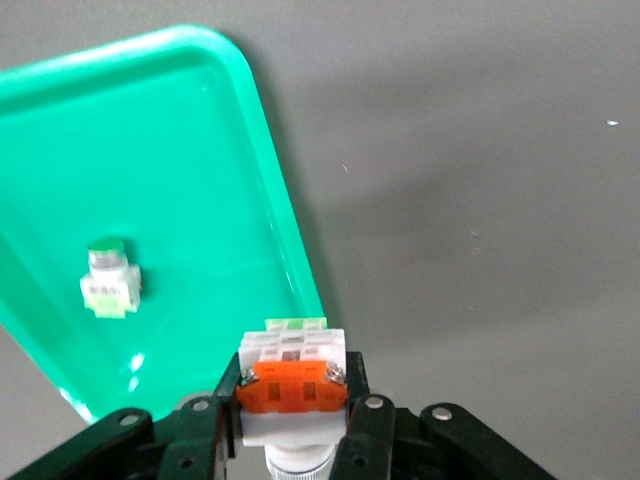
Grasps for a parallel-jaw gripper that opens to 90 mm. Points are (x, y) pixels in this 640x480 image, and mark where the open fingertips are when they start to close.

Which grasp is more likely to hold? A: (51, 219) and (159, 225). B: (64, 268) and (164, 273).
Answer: B

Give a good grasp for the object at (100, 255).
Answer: [[79, 272], [150, 272]]

